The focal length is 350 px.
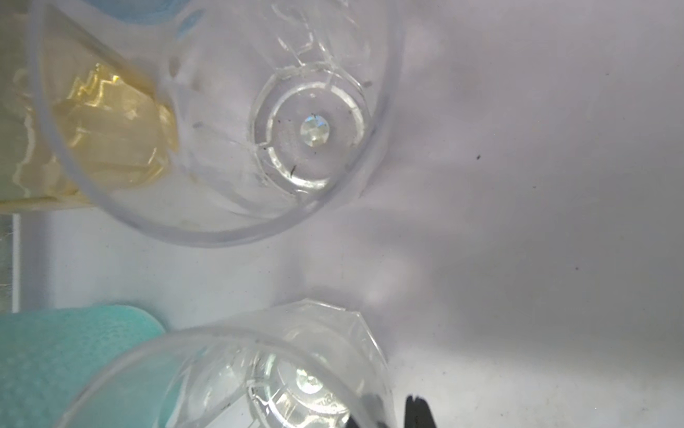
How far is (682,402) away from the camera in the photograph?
0.432 ft

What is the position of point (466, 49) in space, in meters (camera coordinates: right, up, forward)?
(0.057, 0.070, 0.153)

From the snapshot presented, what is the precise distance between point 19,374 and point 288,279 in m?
0.088

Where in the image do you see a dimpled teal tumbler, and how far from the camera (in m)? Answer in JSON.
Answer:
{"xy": [7, 394], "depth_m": 0.109}

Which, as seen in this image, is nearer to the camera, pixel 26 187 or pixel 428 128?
pixel 26 187

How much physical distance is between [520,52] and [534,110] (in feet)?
0.083

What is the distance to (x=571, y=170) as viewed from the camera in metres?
0.143

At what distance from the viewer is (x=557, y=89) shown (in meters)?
0.145

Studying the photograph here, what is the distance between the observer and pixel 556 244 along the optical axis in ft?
0.472

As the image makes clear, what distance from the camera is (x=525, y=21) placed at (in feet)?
0.485

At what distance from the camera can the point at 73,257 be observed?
7.46 inches

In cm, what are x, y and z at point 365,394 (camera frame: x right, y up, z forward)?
(1.1, -7.0, 14.4)

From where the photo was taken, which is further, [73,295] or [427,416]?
[73,295]

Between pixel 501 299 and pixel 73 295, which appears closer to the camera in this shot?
pixel 501 299

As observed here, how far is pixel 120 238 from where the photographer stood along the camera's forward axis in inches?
7.28

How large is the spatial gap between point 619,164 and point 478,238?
6.9cm

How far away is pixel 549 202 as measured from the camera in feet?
0.475

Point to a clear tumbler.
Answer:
(223, 394)

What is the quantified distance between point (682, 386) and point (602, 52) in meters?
0.140
